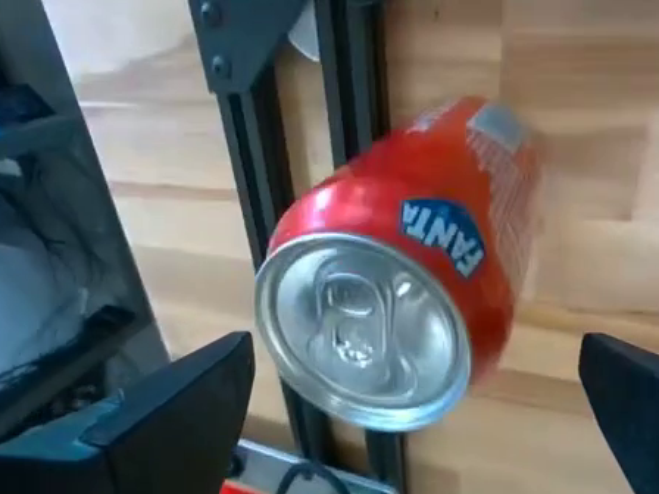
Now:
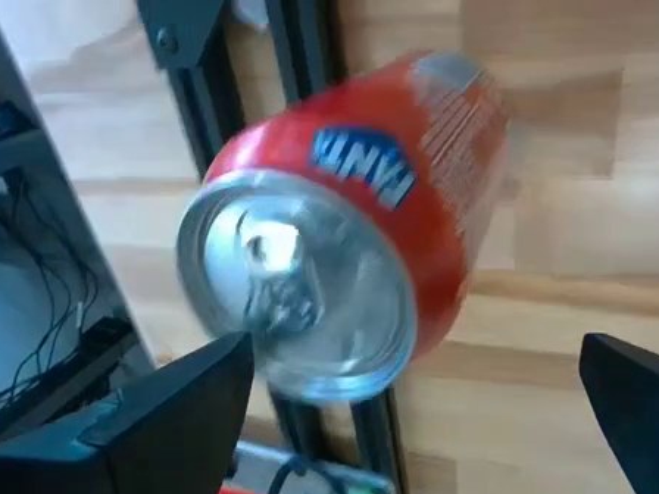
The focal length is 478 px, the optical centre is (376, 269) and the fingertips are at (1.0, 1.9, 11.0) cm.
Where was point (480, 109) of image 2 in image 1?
[525, 168]
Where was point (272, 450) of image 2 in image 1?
[282, 453]
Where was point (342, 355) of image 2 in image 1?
[396, 386]
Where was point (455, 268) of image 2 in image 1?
[504, 318]
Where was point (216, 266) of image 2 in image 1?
[288, 306]
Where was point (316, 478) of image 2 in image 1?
[323, 482]
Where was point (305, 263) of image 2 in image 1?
[374, 313]
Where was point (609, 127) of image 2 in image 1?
[631, 176]
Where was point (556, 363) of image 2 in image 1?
[568, 389]
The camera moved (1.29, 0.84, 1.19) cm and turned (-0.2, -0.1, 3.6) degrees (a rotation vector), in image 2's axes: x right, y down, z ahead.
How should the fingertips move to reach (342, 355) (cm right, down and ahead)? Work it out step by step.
In image 1: (396, 386)
Lens distortion: small
Without the rotation = (396, 386) rotated by (0.2, 0.1, -3.6) degrees = (404, 383)
Shift in x = 404 - 342 = 62 px
Pixels from centre = 404 - 376 = 28 px
Depth = (focal length * move right - pixels from centre * move ahead) / shift = (478 * 1.29 - 28 * 1.19) / 62 = (616.62 - 33.32) / 62 = 583.3 / 62 = 9.4 cm
Right of the camera = (x - centre x) * depth / focal length = (342 - 376) * 9.4 / 478 = -0.7 cm
Down from the camera = (y - centre y) * depth / focal length = (355 - 269) * 9.4 / 478 = 1.7 cm
Offset = (right, down, depth) - fingertips = (-0.7, 1.7, 9.4) - (1.0, 1.9, 11.0) = (-1.7, -0.2, -1.6) cm
Between the fingers? yes
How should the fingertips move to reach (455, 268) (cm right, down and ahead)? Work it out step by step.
In image 1: (504, 318)
Lens distortion: small
Without the rotation = (504, 318) rotated by (0.2, 0.1, -3.6) degrees = (508, 308)
Shift in x = 508 - 455 = 53 px
Pixels from centre = 508 - 376 = 132 px
Depth = (focal length * move right - pixels from centre * move ahead) / shift = (478 * 1.29 - 132 * 1.19) / 53 = (616.62 - 157.08) / 53 = 459.54 / 53 = 8.7 cm
Right of the camera = (x - centre x) * depth / focal length = (455 - 376) * 8.7 / 478 = 1.4 cm
Down from the camera = (y - centre y) * depth / focal length = (268 - 269) * 8.7 / 478 = 0.0 cm
Offset = (right, down, depth) - fingertips = (1.4, 0.0, 8.7) - (1.0, 1.9, 11.0) = (0.4, -1.9, -2.3) cm
Between the fingers? no
